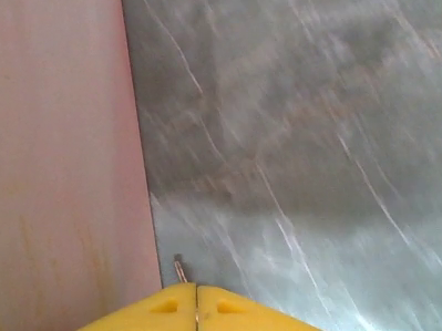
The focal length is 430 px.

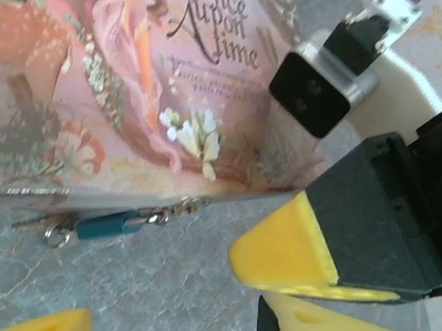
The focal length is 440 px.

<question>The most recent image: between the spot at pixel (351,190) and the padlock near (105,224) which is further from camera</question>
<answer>The padlock near (105,224)</answer>
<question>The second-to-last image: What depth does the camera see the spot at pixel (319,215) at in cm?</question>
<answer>11.2 cm</answer>
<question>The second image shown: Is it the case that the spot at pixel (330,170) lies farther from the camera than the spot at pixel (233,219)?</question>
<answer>No</answer>
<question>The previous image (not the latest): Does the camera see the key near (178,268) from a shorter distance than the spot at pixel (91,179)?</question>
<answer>No</answer>
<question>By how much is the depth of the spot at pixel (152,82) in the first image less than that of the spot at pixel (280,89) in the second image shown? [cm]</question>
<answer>12.3 cm</answer>
